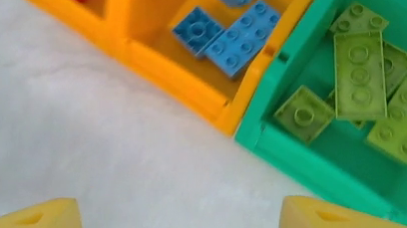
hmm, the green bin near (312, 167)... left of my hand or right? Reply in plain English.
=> Relative to the gripper, the green bin near (312, 167) is on the right.
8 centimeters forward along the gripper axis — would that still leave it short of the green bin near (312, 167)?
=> yes
